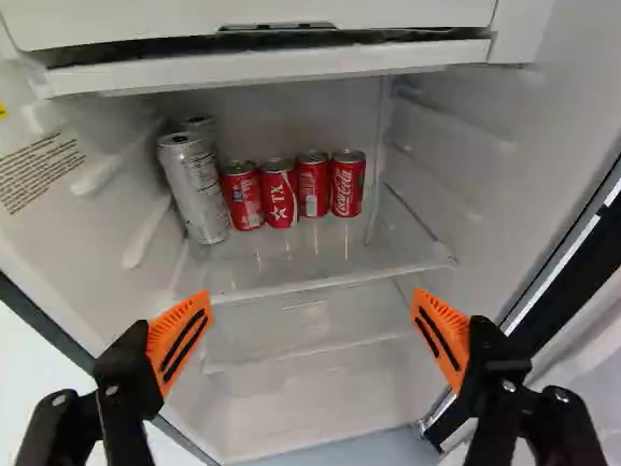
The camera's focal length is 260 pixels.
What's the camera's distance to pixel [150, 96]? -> 35.9 centimeters
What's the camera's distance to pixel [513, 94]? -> 24.5 centimeters
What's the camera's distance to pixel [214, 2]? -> 16.3 centimeters
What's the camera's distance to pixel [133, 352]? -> 10.9 centimeters
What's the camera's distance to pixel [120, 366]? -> 10.2 centimeters
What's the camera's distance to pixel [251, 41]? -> 19.0 centimeters
